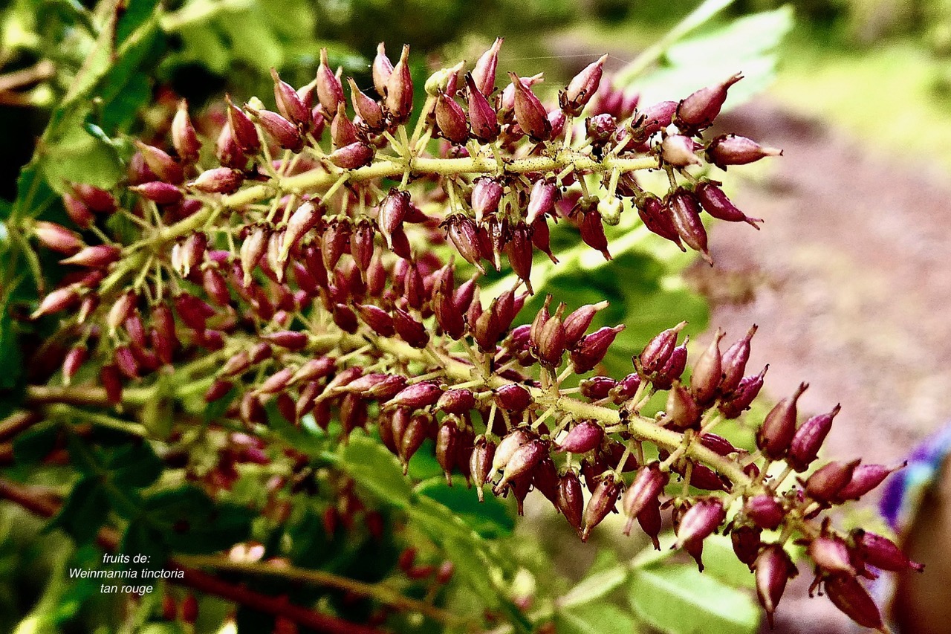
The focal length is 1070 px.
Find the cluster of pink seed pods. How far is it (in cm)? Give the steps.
Position in the image: (420, 332)
Endpoints: (73, 186), (885, 472)
Span in pixels = √((885 - 73)² + (472 - 186)²) = 861 px
True span ≈ 6.3 cm
Depth = focal length × true span / span in pixels = 1070 × 6.3 / 861 = 7.8 cm
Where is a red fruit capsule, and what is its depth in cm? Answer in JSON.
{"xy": [773, 577], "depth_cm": 6.6}
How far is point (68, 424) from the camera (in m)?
0.113
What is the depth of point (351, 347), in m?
0.089
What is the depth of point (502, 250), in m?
0.073
